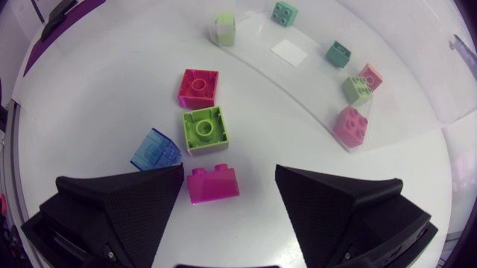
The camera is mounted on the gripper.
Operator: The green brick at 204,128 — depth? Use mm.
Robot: 136mm.
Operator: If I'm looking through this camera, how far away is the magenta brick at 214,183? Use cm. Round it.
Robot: 10cm.
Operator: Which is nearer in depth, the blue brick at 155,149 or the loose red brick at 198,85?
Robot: The blue brick.
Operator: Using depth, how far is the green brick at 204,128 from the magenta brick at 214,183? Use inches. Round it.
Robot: 2in.
